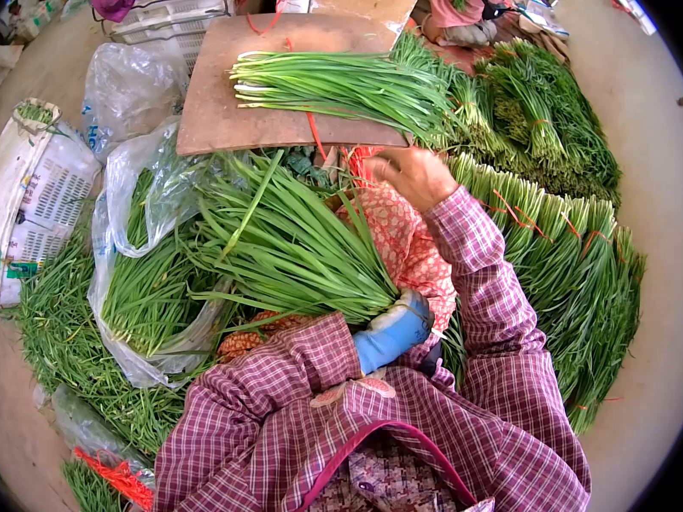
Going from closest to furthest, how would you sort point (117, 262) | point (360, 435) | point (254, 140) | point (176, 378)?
point (360, 435)
point (254, 140)
point (117, 262)
point (176, 378)

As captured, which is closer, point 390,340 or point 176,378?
point 390,340

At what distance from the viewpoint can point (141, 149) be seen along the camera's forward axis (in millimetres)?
347

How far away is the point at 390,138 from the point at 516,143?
0.715 meters

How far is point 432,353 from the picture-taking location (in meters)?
0.446

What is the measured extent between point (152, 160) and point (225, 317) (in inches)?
14.35

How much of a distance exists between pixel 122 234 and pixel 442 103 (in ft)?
2.360

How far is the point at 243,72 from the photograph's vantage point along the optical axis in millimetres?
334

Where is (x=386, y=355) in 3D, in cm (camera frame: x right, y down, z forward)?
(6.2, 13.4, 33.4)

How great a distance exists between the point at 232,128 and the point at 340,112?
19.0 cm

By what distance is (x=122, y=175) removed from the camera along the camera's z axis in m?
0.352

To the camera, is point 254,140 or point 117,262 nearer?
point 254,140

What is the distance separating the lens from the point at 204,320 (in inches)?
19.11

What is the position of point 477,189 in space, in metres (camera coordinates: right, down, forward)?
(0.428, -0.202, 0.721)

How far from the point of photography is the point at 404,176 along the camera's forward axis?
11.10 inches

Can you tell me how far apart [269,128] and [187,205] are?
8.77 inches

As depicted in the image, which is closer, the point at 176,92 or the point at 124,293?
the point at 124,293

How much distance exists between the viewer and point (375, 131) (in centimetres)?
42.8

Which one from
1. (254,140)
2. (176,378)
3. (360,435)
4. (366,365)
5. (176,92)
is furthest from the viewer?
(176,92)

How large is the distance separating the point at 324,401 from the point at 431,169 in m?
0.286

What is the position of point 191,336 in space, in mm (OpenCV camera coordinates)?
(-316, 175, 472)

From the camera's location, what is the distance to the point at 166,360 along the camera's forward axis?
47.3 cm

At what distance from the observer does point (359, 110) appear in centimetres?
41.8
